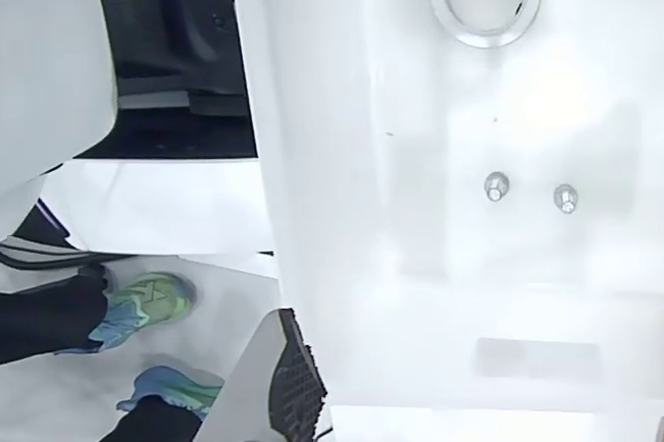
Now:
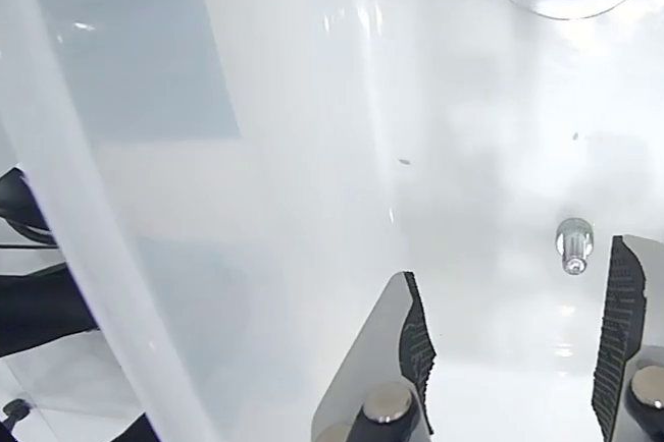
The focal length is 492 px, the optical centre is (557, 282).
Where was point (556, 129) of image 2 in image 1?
[483, 115]
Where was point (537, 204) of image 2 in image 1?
[473, 163]
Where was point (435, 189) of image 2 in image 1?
[408, 152]
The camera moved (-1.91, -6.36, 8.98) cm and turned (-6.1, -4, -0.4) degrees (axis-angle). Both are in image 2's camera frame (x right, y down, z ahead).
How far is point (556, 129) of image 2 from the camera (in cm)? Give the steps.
Match in image 1: (483, 115)
Lens distortion: small
Corrected for the turn = (483, 115) rotated by (6.1, 4, 0.4) degrees = (517, 55)
Shift in y = 55 - 129 = -74 px
Pixels from centre = 55 - 282 = -227 px
Depth = (focal length * move down - pixels from centre * move ahead) / shift = (492 * (-6.36) - (-227) * 8.98) / (-74) = (-3129.12 - (-2038.46)) / (-74) = -1090.66 / (-74) = 14.7 cm
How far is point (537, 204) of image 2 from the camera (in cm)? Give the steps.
Match in image 1: (473, 163)
Lens distortion: small
Corrected for the turn = (473, 163) rotated by (6.1, 4, 0.4) degrees = (507, 107)
Shift in y = 107 - 204 = -97 px
Pixels from centre = 107 - 282 = -175 px
Depth = (focal length * move down - pixels from centre * move ahead) / shift = (492 * (-6.36) - (-175) * 8.98) / (-97) = (-3129.12 - (-1571.5)) / (-97) = -1557.62 / (-97) = 16.1 cm
